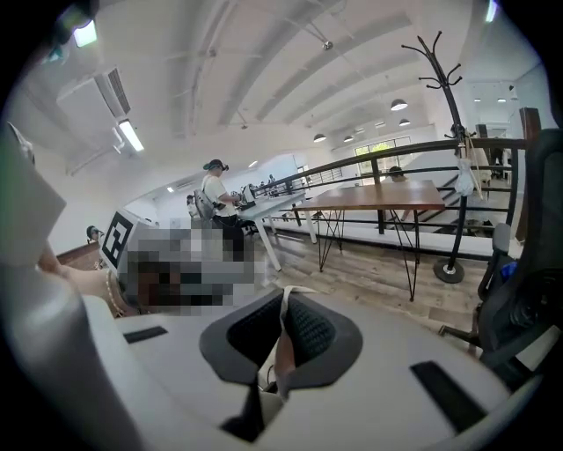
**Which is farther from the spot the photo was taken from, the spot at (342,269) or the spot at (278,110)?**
the spot at (278,110)

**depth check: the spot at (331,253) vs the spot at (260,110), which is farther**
the spot at (260,110)

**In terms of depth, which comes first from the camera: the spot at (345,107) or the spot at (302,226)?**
the spot at (302,226)

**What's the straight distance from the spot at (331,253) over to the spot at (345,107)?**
~5.62 meters

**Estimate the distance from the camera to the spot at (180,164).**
~3.33 meters

